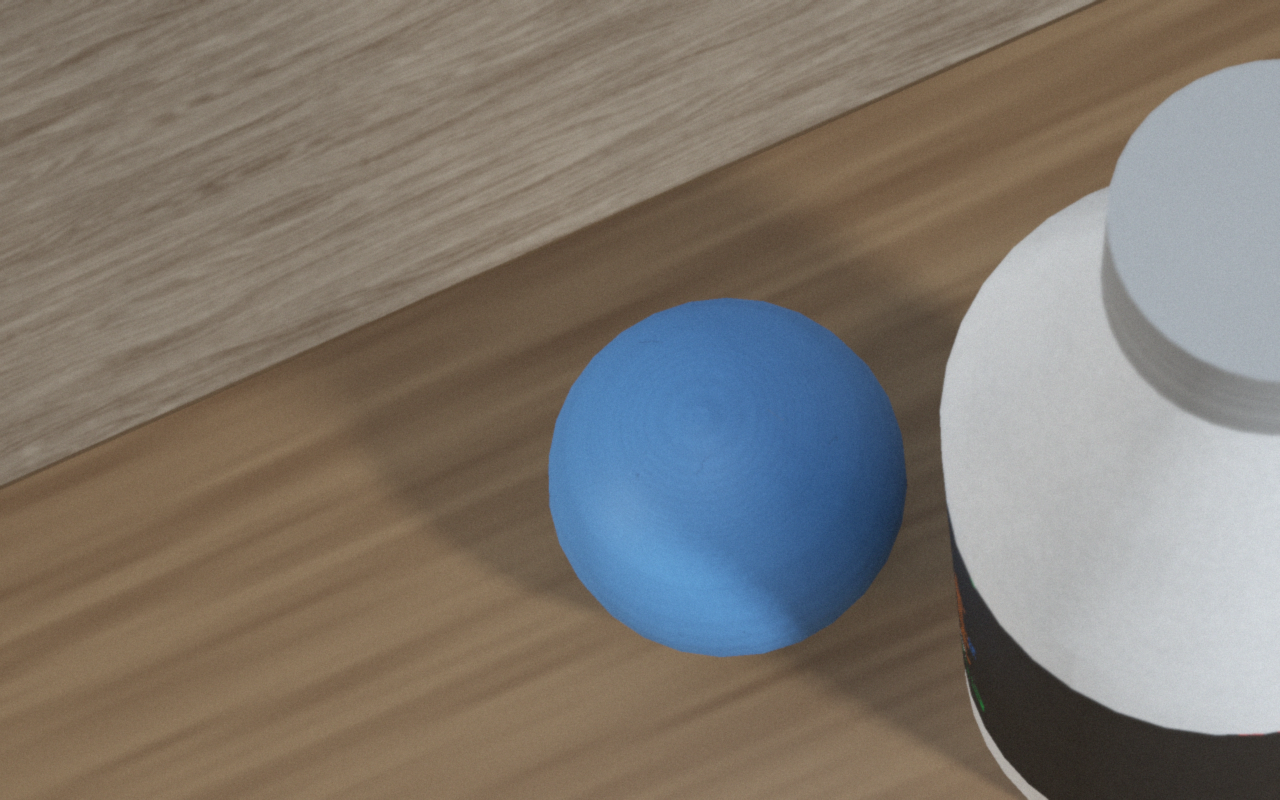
### distance camera the ball at (727, 477)
Report lengths in centimetres.
28.2

### which is nearer, pixel (974, 619) or pixel (840, 735)
pixel (974, 619)

### Tell me which of pixel (661, 560) and pixel (1102, 732) is more distant from the lens.
pixel (661, 560)

### How far back from the lens is pixel (961, 367) (centimetres)?
21.4

### Now find how far pixel (1102, 732) is from the ball at (727, 477). Report lengths in centimetres.
7.2

### How far does pixel (974, 619) sit from pixel (661, 560) (centimetres)?
5.8

### How far into the scene is pixel (895, 158), counting from the camera (centimetres)?
35.6

### What's the straight distance from pixel (840, 735) over to pixel (745, 173) (centimetres)?
10.5

